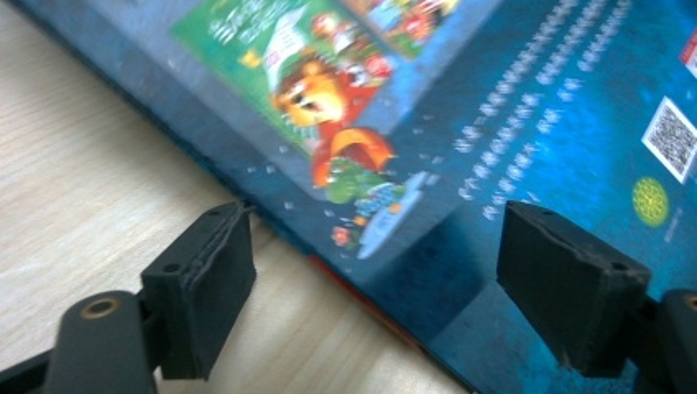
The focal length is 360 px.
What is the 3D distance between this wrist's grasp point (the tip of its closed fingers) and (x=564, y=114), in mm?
71

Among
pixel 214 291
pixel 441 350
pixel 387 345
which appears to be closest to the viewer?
pixel 214 291

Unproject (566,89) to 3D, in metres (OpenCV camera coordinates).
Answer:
(0.076, -0.037, 0.122)

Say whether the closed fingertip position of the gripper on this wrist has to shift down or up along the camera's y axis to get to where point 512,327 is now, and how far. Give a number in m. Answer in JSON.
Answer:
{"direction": "down", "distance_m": 0.028}

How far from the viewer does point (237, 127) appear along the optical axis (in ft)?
0.295

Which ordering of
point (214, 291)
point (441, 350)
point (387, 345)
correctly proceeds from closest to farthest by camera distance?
point (214, 291)
point (441, 350)
point (387, 345)

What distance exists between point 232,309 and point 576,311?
67 millimetres

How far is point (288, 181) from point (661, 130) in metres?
0.145

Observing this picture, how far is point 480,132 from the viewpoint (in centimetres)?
10.4

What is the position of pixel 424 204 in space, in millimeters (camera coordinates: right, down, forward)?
(21, 2, 95)

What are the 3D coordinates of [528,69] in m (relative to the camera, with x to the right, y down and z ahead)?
(0.060, -0.042, 0.117)

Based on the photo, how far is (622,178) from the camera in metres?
0.119

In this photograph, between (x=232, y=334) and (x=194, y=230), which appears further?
(x=232, y=334)

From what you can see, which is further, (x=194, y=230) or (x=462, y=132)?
(x=462, y=132)

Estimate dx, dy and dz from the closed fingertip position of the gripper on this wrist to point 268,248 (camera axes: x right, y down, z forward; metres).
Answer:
(-0.035, 0.010, 0.000)

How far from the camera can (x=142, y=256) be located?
99 mm

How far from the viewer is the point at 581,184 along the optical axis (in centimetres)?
11.3

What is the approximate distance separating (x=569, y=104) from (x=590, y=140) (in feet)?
0.047

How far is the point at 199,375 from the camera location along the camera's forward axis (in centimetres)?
6.2

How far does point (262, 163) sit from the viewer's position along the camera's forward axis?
0.090m

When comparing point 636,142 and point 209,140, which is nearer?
point 209,140

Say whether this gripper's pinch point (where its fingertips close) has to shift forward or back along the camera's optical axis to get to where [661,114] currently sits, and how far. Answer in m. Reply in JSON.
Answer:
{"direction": "forward", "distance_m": 0.027}

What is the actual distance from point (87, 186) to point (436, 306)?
0.103 meters

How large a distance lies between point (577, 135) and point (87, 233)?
0.152m

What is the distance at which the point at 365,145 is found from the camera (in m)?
0.095

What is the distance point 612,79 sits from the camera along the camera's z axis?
0.133 metres

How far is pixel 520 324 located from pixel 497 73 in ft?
0.245
